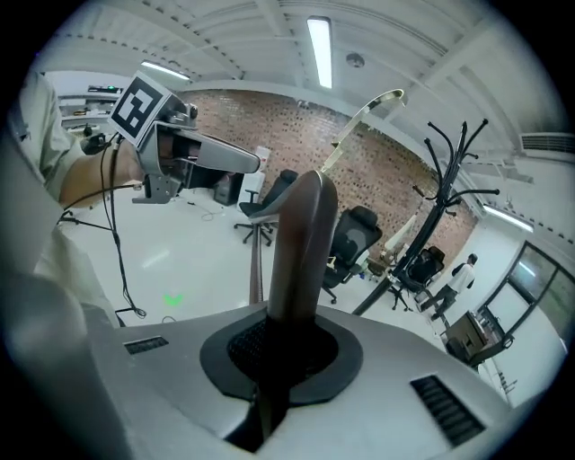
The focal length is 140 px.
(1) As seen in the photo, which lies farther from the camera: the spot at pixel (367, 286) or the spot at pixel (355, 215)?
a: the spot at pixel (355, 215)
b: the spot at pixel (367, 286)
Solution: b
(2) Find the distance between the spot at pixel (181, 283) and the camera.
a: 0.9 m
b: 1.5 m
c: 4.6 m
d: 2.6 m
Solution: b
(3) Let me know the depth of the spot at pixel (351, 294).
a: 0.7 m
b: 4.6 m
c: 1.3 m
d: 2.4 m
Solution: d
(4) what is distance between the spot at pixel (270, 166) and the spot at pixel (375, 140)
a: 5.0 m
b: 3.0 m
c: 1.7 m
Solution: b
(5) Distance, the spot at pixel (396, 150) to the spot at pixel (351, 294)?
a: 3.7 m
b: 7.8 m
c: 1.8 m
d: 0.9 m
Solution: a
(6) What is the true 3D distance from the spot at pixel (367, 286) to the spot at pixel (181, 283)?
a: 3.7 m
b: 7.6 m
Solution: a
